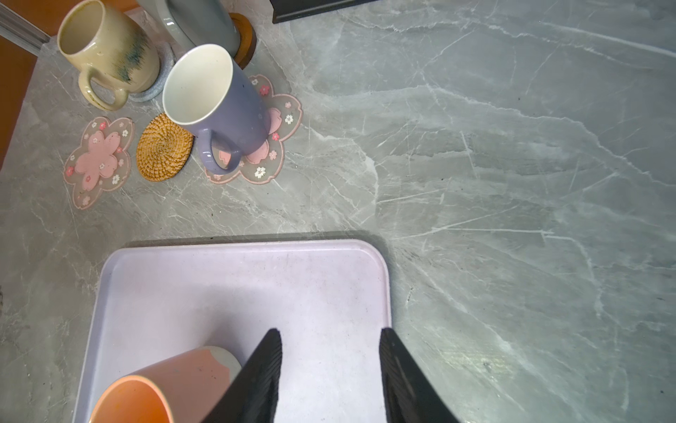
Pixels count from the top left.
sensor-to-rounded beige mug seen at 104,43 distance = 31 cm
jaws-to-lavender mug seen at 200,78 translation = Left 15 cm, up 9 cm and forward 24 cm
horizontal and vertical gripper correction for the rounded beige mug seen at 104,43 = Left 30 cm and up 13 cm
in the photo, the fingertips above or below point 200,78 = Below
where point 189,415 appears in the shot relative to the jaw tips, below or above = Below
